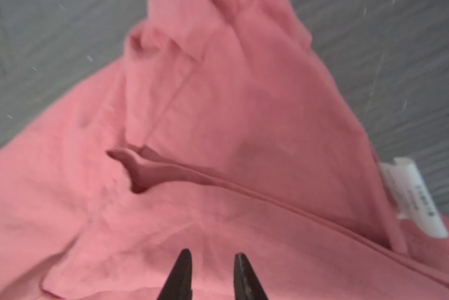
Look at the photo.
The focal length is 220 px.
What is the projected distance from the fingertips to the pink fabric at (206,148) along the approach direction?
Roughly 50 mm.
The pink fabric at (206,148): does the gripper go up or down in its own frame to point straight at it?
Up.
